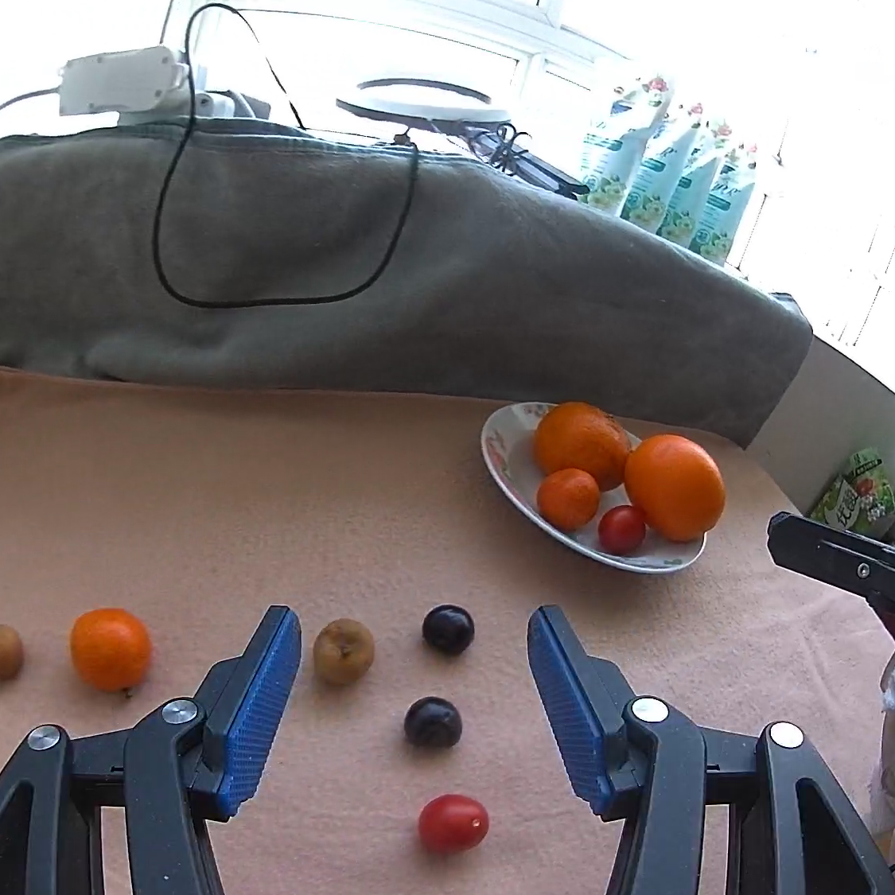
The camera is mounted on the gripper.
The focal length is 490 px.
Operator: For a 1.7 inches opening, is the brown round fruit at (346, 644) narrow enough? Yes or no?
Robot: yes
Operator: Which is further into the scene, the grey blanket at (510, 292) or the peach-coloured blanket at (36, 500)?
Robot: the grey blanket
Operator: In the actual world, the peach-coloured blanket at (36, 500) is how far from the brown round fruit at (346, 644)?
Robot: 8.1 inches
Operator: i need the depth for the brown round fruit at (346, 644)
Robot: 7.7 inches
